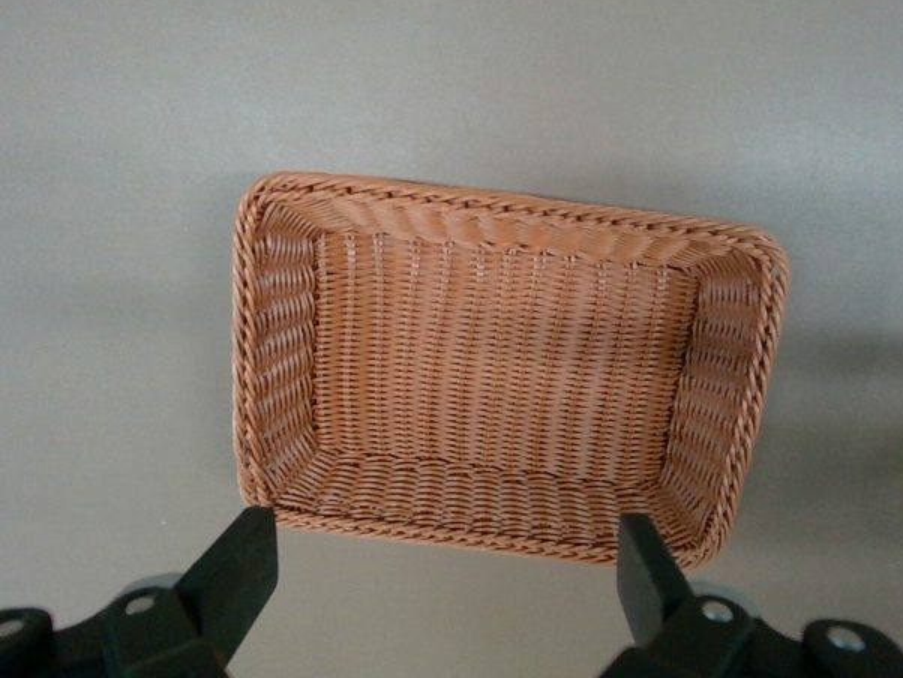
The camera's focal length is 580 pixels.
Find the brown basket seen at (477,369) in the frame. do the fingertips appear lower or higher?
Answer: lower
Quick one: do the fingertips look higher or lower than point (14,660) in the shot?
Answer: higher
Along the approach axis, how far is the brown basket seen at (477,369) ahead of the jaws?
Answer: about 0.273 m
